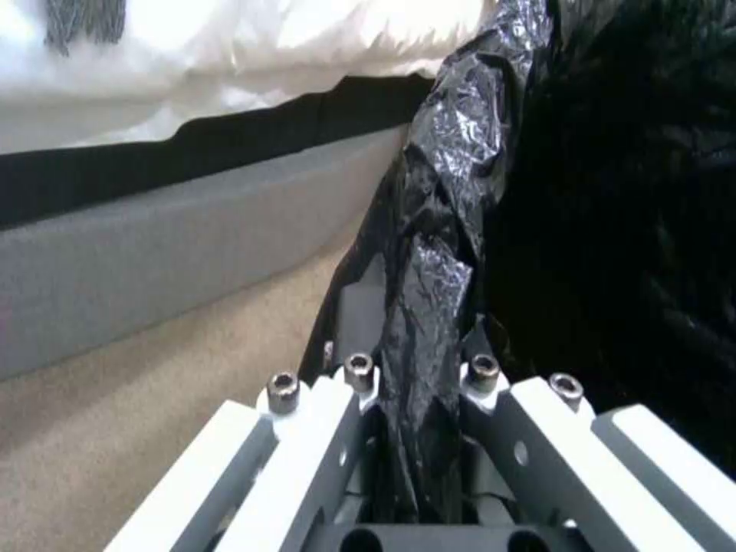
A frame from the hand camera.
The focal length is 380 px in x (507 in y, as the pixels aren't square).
Work out how far the point at (11, 351) is from the camera's viewpoint. Reply in plain English.
Answer:
It's about 0.383 meters away.
From this vantage point, how far off is the point at (470, 106)? Reply in plain English.
Answer:
It's 0.129 meters away.
Next, the distance between the point at (11, 351) and the point at (470, 106). Reply in plain English.
Answer:
roughly 0.492 meters
Depth estimate for the point at (240, 332), please. Reply in plain English.
Answer:
It's roughly 0.600 meters from the lens.
Which object has the greater depth, the point at (179, 398) or the point at (389, 121)? Reply in plain English.
Answer:
I think the point at (389, 121).
